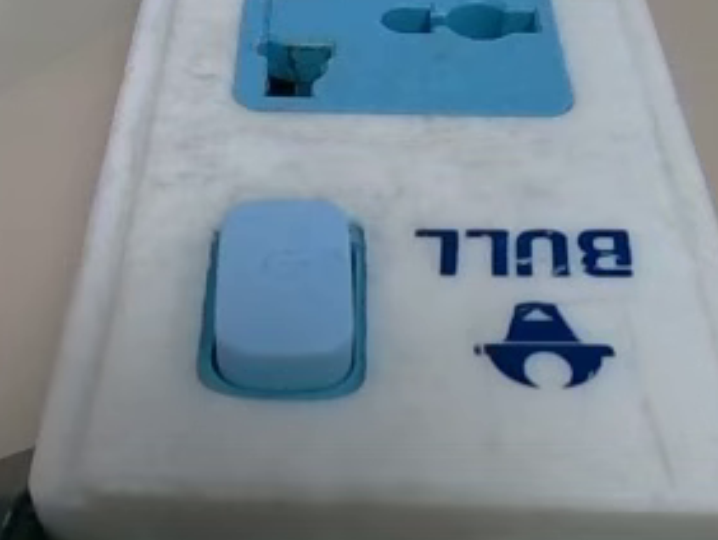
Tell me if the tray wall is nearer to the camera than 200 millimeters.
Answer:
This photo doesn't show any tray wall.
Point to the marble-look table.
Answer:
I can't tell, because I don't see any marble-look table.
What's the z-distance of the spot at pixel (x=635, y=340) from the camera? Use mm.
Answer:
That's 80 millimeters.
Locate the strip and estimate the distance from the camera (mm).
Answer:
(x=441, y=161), 93 millimeters
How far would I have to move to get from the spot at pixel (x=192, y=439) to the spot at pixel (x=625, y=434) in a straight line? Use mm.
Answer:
Approximately 32 millimeters.
